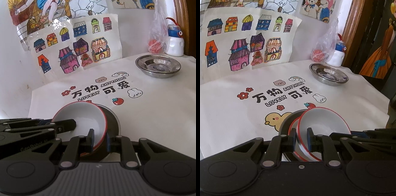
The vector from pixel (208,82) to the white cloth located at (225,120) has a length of 186 millimetres.
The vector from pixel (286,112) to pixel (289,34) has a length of 347 millimetres.
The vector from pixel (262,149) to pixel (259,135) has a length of 127 millimetres.
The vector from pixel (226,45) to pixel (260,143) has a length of 332 millimetres.
